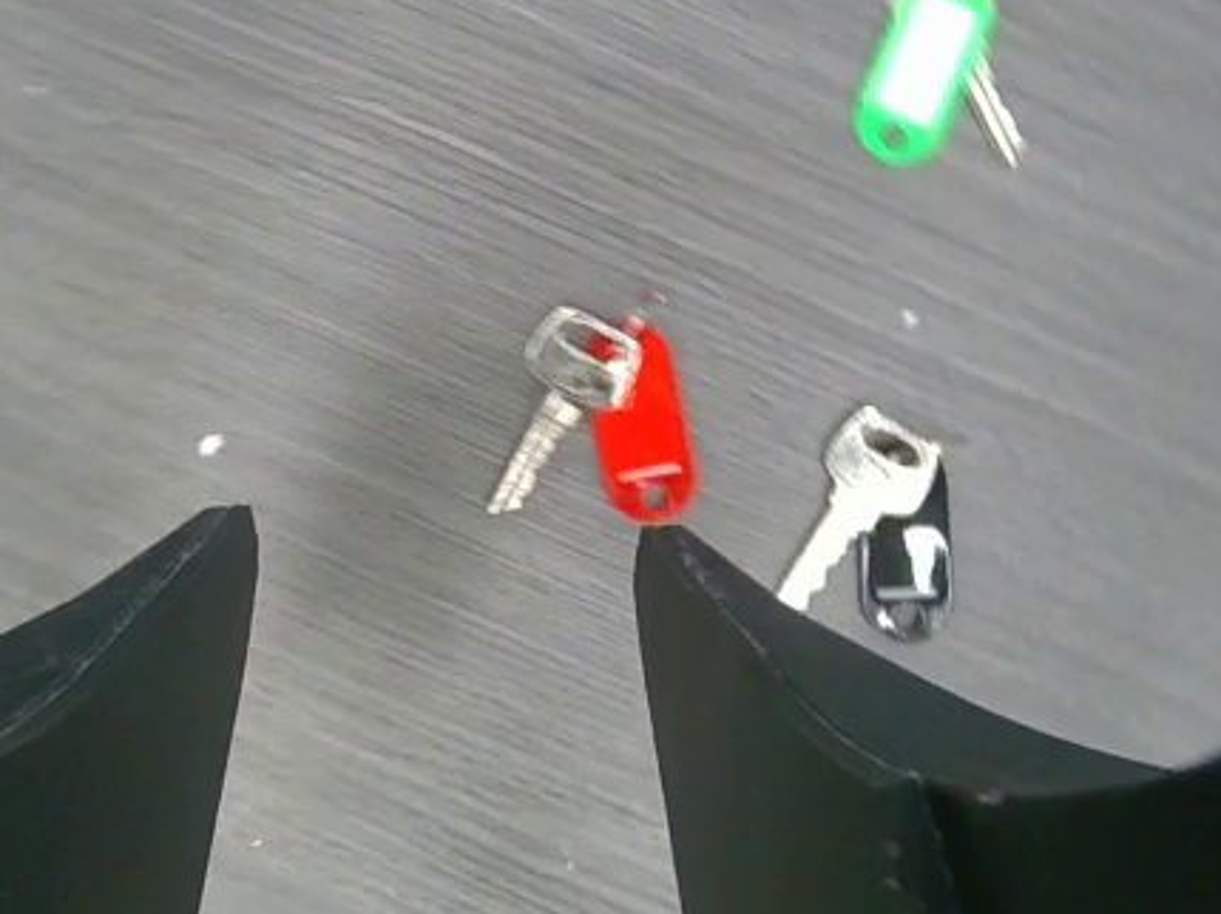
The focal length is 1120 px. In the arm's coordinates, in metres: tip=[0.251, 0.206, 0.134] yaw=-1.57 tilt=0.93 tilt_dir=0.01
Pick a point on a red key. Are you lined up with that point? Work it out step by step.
Red key: at (645, 449)
Spot straight below the gripper: (451, 522)
Offset right in the picture ≈ 0.046 m
Offset up in the picture ≈ 0.018 m
Picture right, in the arm's axes = (cos(yaw), sin(yaw)) = (cos(-1.57), sin(-1.57)) = (0.001, -1.000)
Picture up, in the arm's axes = (-sin(yaw), cos(yaw)) = (1.000, 0.001)
Move = offset right × picture right + offset up × picture up = 0.046 × (0.001, -1.000) + 0.018 × (1.000, 0.001) = (0.018, -0.046) m
New position = tip + move = (0.251, 0.206) + (0.018, -0.046) = (0.269, 0.160) m
Distance to move = √(0.018² + (-0.046)²) = 0.049 m
Lined up (within 0.02 m)? 0.049 ≥ 0.02, so no
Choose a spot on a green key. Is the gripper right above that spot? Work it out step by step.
Green key: at (938, 38)
Spot straight below the gripper: (451, 522)
Offset right in the picture ≈ 0.116 m
Offset up in the picture ≈ 0.118 m
Picture right, in the arm's axes = (cos(yaw), sin(yaw)) = (cos(-1.57), sin(-1.57)) = (0.001, -1.000)
Picture up, in the arm's axes = (-sin(yaw), cos(yaw)) = (1.000, 0.001)
Move = offset right × picture right + offset up × picture up = 0.116 × (0.001, -1.000) + 0.118 × (1.000, 0.001) = (0.118, -0.116) m
New position = tip + move = (0.251, 0.206) + (0.118, -0.116) = (0.369, 0.090) m
Distance to move = √(0.118² + (-0.116)²) = 0.165 m
Lined up (within 0.02 m)? 0.165 ≥ 0.02, so no
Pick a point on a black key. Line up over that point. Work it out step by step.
Black key: at (904, 554)
Spot straight below the gripper: (451, 522)
Offset right in the picture ≈ 0.108 m
Offset up in the picture ≈ -0.007 m
Picture right, in the arm's axes = (cos(yaw), sin(yaw)) = (cos(-1.57), sin(-1.57)) = (0.001, -1.000)
Picture up, in the arm's axes = (-sin(yaw), cos(yaw)) = (1.000, 0.001)
Move = offset right × picture right + offset up × picture up = 0.108 × (0.001, -1.000) + (-0.007) × (1.000, 0.001) = (-0.007, -0.108) m
New position = tip + move = (0.251, 0.206) + (-0.007, -0.108) = (0.244, 0.098) m
Distance to move = √((-0.007)² + (-0.108)²) = 0.108 m
Lined up to begin with (within 0.02 m)? 0.108 ≥ 0.02, so no
